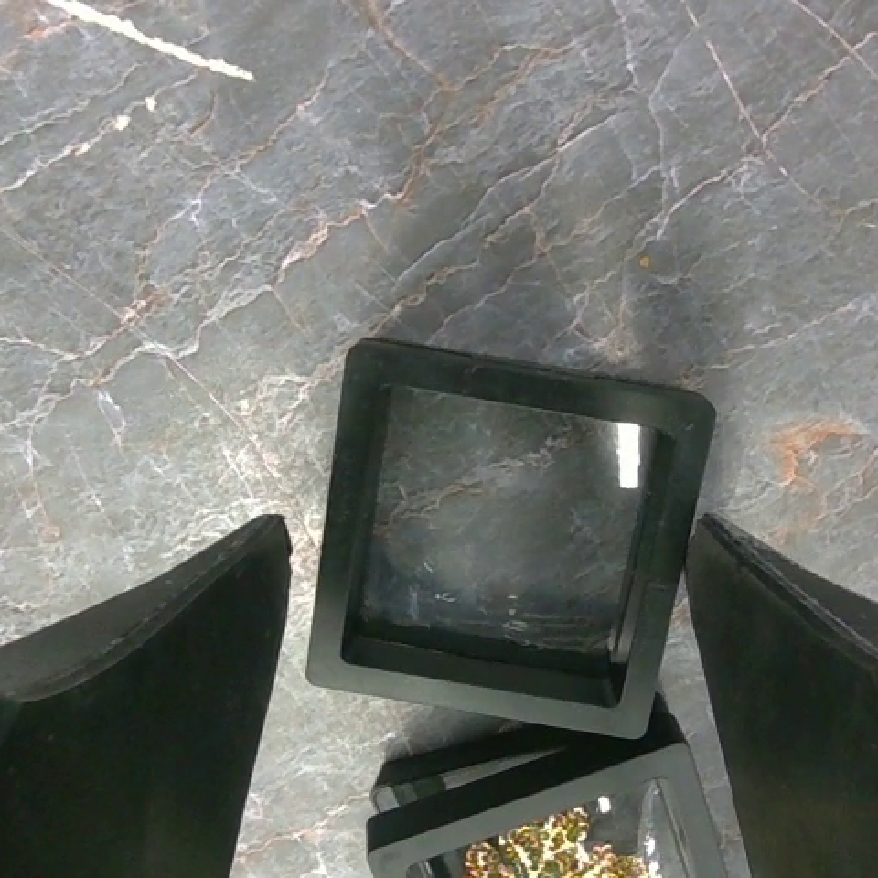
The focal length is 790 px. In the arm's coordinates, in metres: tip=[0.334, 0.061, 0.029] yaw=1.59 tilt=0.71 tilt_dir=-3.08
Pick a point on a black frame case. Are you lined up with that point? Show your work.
Black frame case: at (355, 663)
Going straight down, the gripper lands at: (492, 502)
Offset right in the picture: about -0.028 m
Offset up in the picture: about -0.029 m
Picture right, in the arm's axes = (cos(yaw), sin(yaw)) = (cos(1.59), sin(1.59)) = (-0.019, 1.000)
Picture up, in the arm's axes = (-sin(yaw), cos(yaw)) = (-1.000, -0.019)
Move = offset right * picture right + offset up * picture up = -0.028 * (-0.019, 1.000) + (-0.029) * (-1.000, -0.019) = (0.030, -0.027) m
Target = tip + move = (0.334, 0.061) + (0.030, -0.027) = (0.364, 0.034) m
Length of the move = sqrt(0.030^2 + (-0.027)^2) = 0.040 m
Lined up (within 0.02 m)? 0.040 >= 0.02, so no
